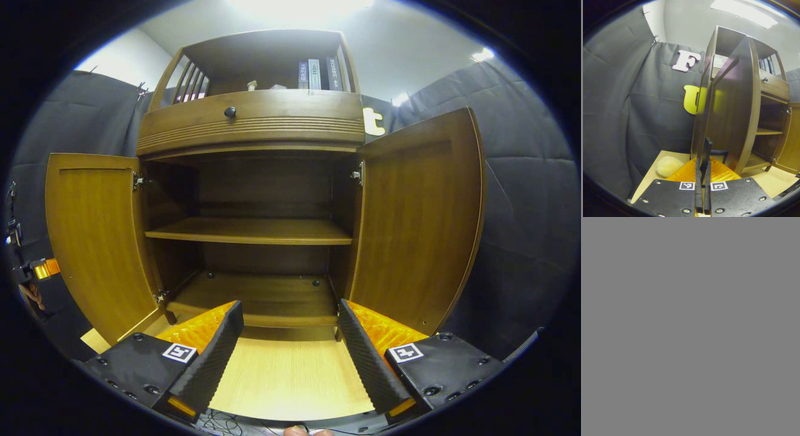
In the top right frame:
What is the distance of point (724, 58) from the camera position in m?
0.390

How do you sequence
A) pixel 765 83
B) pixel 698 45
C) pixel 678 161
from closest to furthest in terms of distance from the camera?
1. pixel 765 83
2. pixel 678 161
3. pixel 698 45

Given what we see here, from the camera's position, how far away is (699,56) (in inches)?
38.87

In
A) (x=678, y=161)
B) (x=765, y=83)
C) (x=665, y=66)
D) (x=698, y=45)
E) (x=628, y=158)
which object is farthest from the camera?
(x=698, y=45)

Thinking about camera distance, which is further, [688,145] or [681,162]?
[688,145]

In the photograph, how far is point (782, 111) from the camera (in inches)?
17.64

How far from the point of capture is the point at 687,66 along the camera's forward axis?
951mm

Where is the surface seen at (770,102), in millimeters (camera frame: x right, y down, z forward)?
(547, -52, 510)

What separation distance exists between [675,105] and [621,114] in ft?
1.580

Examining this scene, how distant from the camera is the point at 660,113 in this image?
2.702ft

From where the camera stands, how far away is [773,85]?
0.396 meters

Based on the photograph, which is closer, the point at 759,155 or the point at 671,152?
the point at 759,155

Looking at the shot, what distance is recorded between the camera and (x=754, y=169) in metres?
0.400

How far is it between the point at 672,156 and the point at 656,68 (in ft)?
3.097

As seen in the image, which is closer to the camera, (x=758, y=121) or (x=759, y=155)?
(x=759, y=155)

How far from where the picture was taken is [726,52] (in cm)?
76.0

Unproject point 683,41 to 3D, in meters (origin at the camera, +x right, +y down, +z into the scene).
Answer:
(-0.236, -1.800, 1.744)

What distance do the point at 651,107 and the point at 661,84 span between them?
10.09 inches

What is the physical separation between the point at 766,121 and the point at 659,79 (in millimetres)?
1060

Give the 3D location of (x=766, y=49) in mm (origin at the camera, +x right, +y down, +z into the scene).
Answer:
(665, -633, 516)

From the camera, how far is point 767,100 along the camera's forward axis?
1.623 feet

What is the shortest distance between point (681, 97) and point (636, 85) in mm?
450

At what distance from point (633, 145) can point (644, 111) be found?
1.234ft
